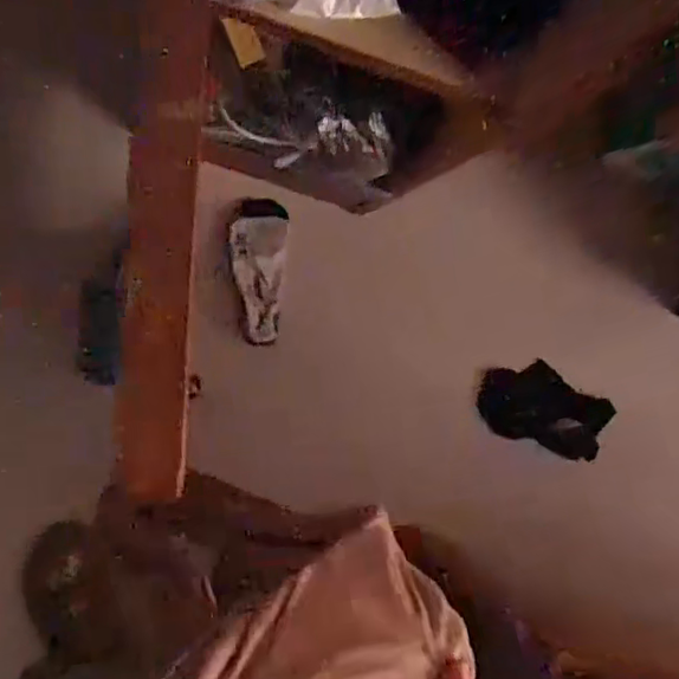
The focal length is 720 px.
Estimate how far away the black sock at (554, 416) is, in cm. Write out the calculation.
Endpoints: (481, 372), (613, 417)
Physical size ~ 20.1 cm
Size in the image = sqrt((613 - 481)**2 + (417 - 372)**2) = 139 px
Distance = focal length * physical size / size in the image = 720 * 20.1 / 139 = 104.1 cm
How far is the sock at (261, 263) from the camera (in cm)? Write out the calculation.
Endpoints: (261, 198), (250, 344)
Physical size ~ 19.5 cm
Size in the image = sqrt((261 - 250)**2 + (344 - 198)**2) = 146 px
Distance = focal length * physical size / size in the image = 720 * 19.5 / 146 = 96.2 cm
